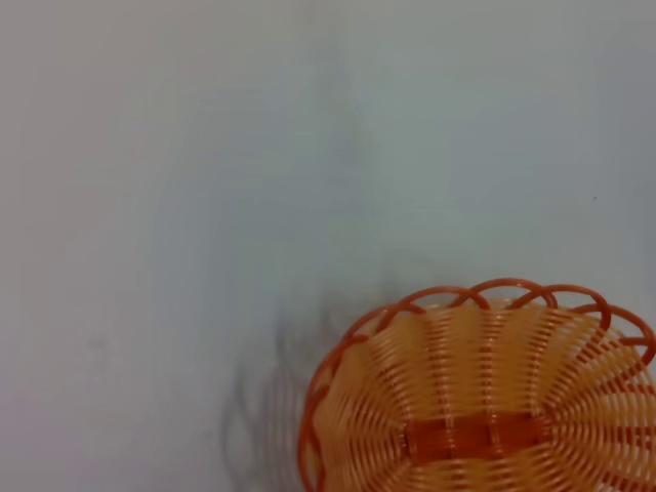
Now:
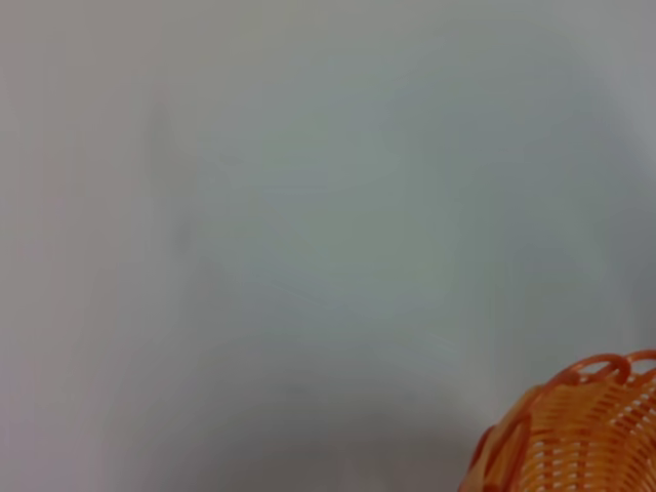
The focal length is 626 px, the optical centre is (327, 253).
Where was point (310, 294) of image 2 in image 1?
[459, 166]
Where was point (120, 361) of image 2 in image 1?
[256, 194]
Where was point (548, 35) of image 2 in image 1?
out of view
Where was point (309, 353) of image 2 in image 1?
[449, 225]
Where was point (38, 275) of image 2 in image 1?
[183, 90]
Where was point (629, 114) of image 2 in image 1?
out of view
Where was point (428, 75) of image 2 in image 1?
out of view
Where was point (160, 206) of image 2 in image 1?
[316, 43]
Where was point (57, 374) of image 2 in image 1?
[192, 195]
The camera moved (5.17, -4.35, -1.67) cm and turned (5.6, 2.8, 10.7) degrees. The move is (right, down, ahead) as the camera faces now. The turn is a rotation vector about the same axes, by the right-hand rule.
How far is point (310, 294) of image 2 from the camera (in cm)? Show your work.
Match in image 1: (459, 166)
Lens distortion: small
With the camera's turn undone = (459, 166) rotated by (-5.6, -2.8, -10.7) degrees = (414, 208)
Parallax in x = 414 - 310 = 104 px
Pixels from centre = 414 - 327 = 87 px
Depth = (focal length × move right - pixels from centre × move ahead) / parallax = (626 × 5.17 - 87 × (-1.67)) / 104 = (3236.42 - (-145.29)) / 104 = 3381.71 / 104 = 32.5 cm
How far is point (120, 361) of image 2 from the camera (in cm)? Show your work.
Match in image 1: (256, 194)
Lens distortion: small
With the camera's turn undone = (256, 194) rotated by (-5.6, -2.8, -10.7) degrees = (221, 272)
Parallax in x = 221 - 120 = 101 px
Pixels from centre = 221 - 327 = -106 px
Depth = (focal length × move right - pixels from centre × move ahead) / parallax = (626 × 5.17 - (-106) × (-1.67)) / 101 = (3236.42 - 177.02) / 101 = 3059.4 / 101 = 30.3 cm
